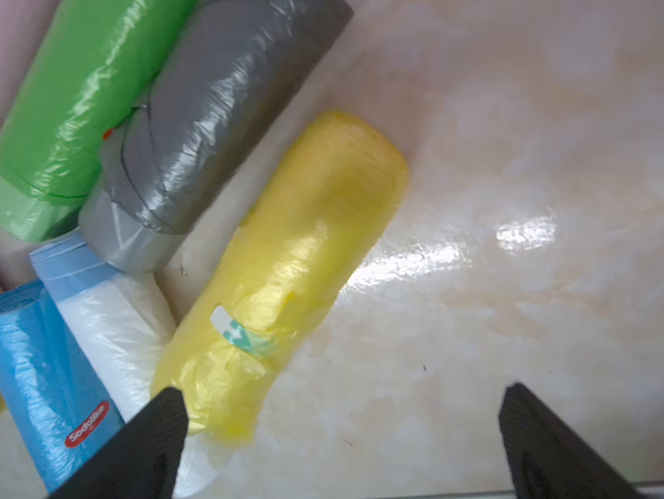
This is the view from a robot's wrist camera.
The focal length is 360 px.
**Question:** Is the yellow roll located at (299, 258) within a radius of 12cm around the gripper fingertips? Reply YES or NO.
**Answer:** YES

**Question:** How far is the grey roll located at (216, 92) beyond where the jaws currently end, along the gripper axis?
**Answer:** 7.0cm

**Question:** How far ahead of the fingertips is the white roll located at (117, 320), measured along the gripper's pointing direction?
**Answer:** 7.1cm

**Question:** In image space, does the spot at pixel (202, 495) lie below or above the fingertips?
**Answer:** below

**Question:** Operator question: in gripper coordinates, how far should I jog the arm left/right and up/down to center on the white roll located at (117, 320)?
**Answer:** 10.8cm to the left, 4.0cm down

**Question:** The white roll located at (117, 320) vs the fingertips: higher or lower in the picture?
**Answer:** higher

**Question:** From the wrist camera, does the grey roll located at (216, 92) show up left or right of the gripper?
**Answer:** left

